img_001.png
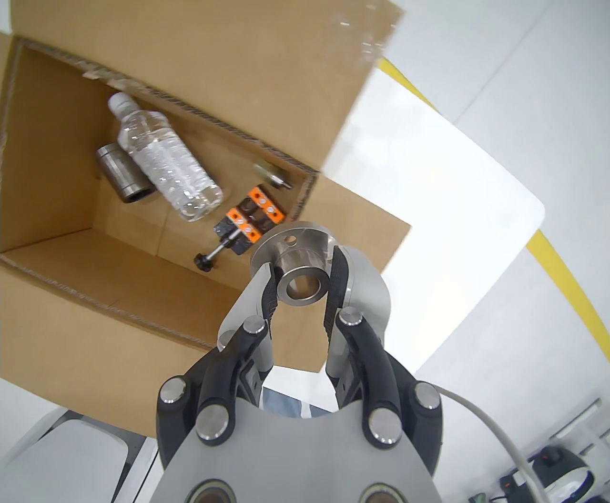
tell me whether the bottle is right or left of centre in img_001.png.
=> left
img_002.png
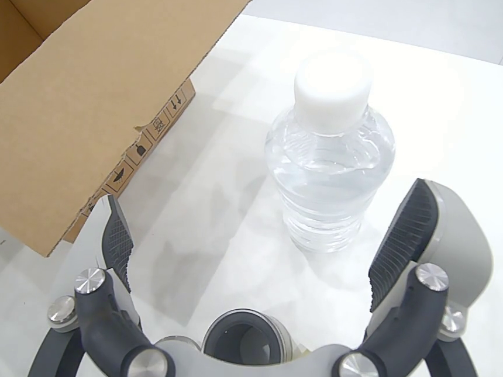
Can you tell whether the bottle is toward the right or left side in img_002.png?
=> right
